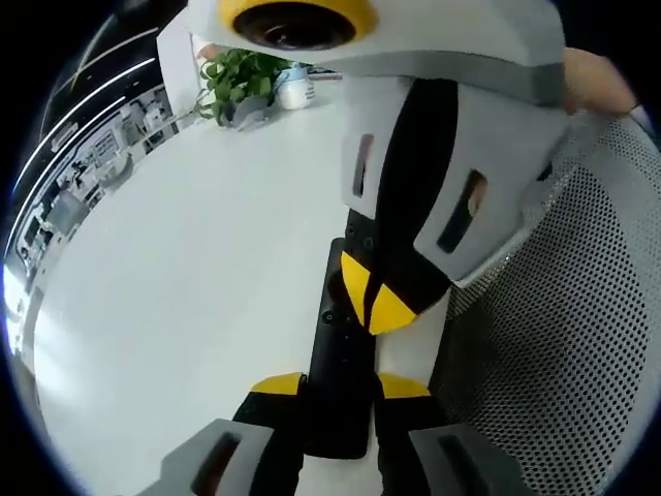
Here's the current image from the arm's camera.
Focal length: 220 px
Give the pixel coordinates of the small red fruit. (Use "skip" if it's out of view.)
skip
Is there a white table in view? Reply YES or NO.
YES
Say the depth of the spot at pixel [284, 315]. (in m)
Roughly 0.169 m from the viewpoint.
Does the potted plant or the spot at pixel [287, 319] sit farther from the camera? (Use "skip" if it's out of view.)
I think the potted plant.
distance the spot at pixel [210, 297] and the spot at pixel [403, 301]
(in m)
They're about 0.170 m apart.
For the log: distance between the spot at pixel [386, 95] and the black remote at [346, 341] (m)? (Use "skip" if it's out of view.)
Estimated: 0.131 m.
